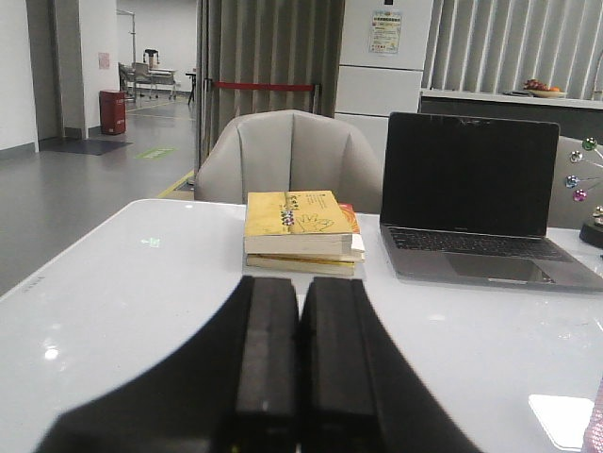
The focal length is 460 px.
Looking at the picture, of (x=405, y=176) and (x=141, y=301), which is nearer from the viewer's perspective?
(x=141, y=301)

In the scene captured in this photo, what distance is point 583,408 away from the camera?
415 millimetres

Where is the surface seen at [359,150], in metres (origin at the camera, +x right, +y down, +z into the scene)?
(0.145, -0.140, 1.173)

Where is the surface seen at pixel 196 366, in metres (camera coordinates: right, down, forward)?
(-0.018, 0.028, 0.080)

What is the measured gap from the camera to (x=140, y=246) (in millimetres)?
709

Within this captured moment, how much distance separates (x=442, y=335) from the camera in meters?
0.518

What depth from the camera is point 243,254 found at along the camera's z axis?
2.311 feet

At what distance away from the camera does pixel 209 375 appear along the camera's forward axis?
0.078 metres

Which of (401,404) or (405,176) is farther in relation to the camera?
(405,176)

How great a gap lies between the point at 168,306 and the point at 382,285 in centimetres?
28.0

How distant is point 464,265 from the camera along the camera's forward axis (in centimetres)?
69.4

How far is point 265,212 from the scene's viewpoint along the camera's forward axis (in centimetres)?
70.1

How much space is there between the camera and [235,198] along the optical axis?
3.848 feet

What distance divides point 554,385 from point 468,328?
0.107 metres

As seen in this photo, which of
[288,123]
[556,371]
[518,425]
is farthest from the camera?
[288,123]

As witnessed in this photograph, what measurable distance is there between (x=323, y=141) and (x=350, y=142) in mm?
69

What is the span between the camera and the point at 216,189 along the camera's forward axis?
1.129m

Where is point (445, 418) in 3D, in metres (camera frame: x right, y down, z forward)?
(0.022, 0.033, 0.072)

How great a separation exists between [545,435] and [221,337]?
15.56 inches

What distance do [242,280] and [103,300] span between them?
49.3 cm

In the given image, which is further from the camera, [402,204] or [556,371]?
[402,204]

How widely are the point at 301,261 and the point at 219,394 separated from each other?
57.5 centimetres

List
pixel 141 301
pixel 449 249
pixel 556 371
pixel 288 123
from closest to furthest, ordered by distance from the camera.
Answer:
pixel 556 371 → pixel 141 301 → pixel 449 249 → pixel 288 123
